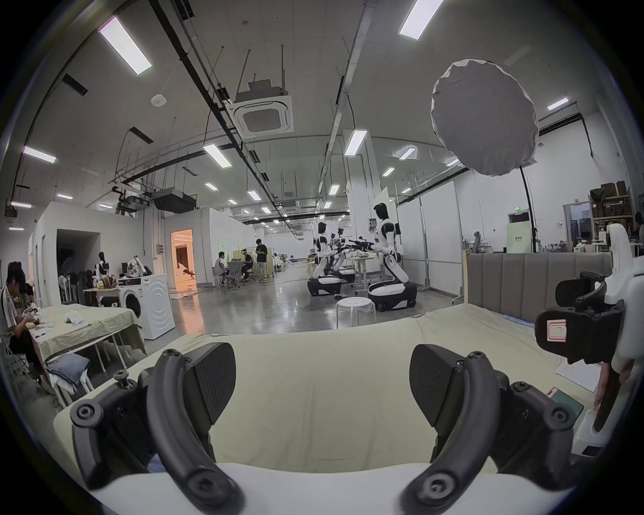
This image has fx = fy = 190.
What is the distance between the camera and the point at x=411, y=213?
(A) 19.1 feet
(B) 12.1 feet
(B) 12.1 feet
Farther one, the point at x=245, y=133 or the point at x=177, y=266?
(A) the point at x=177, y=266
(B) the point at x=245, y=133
(A) the point at x=177, y=266
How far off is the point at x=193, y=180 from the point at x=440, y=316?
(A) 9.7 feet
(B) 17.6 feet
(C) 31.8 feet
(C) 31.8 feet
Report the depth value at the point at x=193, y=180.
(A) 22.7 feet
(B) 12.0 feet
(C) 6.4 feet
(A) 22.7 feet
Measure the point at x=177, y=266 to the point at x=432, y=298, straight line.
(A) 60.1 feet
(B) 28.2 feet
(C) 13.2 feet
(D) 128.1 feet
(B) 28.2 feet
